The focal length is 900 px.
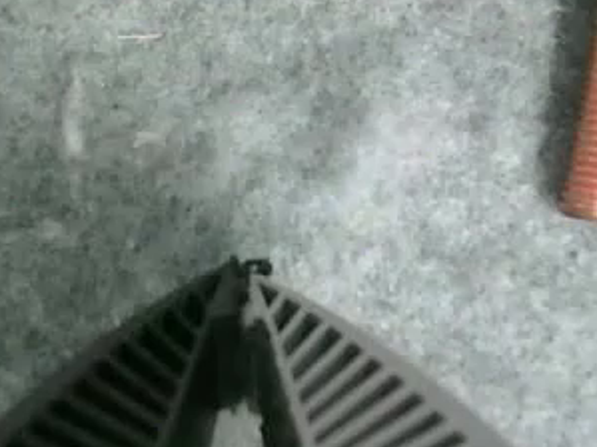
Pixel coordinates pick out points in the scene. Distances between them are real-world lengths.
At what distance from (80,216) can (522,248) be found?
6.4 centimetres

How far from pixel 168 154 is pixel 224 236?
0.048 feet

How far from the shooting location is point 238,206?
132 millimetres

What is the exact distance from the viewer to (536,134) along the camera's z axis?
0.130 m

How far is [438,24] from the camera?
0.130m

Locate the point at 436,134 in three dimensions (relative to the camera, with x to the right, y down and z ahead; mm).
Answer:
(20, -13, 130)

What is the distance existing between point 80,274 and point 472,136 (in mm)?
61

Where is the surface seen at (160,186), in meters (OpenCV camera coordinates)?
(-0.020, -0.005, 0.133)

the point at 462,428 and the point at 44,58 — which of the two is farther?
the point at 44,58

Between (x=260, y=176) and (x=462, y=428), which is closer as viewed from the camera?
(x=462, y=428)

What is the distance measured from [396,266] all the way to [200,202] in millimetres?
30

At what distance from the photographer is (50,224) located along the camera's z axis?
0.134 m

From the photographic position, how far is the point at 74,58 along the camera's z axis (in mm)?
133

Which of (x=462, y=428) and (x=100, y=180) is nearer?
(x=462, y=428)

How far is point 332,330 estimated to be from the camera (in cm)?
11.0

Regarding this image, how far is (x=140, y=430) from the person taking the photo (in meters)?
0.099

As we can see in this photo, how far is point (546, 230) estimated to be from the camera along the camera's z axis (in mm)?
130

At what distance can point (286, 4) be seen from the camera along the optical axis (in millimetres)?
131

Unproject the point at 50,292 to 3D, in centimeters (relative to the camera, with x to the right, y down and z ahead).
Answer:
(-3.6, 1.0, 13.4)

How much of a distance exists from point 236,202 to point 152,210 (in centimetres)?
1.2

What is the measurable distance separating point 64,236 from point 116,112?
20 mm
